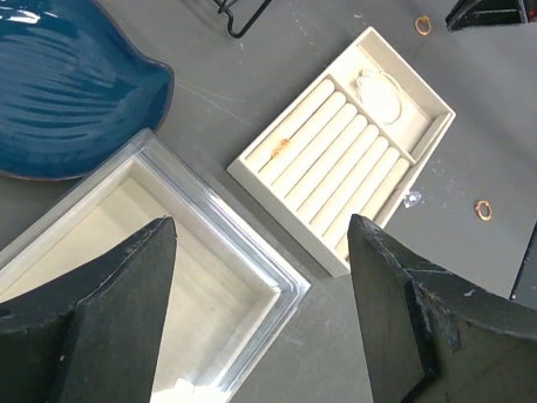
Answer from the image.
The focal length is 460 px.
Prompt: How wide should I open the fingers to get around the pale wooden box at pixel (410, 136)?
Response: Approx. 134 mm

Prompt: Is the tray at pixel (236, 291) farther from the camera than the pale wooden box at pixel (410, 136), or is it the other way around?
Response: The pale wooden box

Prompt: How far do you reckon the pale wooden box at pixel (410, 136) is from the blue leaf-shaped dish at pixel (20, 66)?
Response: Approx. 371 mm

